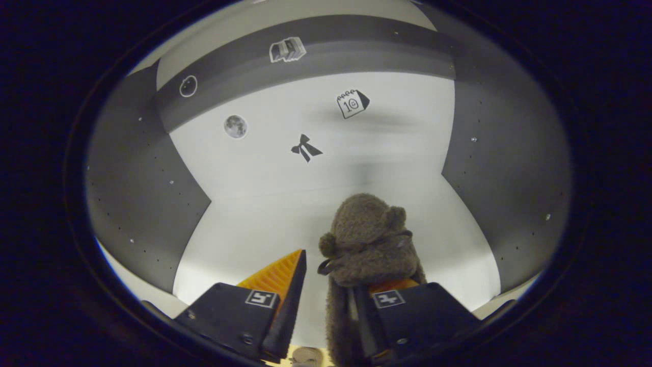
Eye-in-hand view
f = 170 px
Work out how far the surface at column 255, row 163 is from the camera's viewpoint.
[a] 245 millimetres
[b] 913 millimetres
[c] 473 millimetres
a
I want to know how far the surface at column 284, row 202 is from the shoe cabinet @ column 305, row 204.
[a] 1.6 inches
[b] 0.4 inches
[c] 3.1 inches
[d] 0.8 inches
a
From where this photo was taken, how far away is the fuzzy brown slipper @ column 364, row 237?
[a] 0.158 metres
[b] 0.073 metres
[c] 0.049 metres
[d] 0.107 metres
d
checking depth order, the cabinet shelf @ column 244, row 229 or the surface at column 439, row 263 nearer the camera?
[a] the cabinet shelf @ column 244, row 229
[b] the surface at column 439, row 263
b
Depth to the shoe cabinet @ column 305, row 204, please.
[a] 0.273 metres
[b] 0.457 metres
a
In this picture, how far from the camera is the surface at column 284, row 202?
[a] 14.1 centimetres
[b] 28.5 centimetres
b
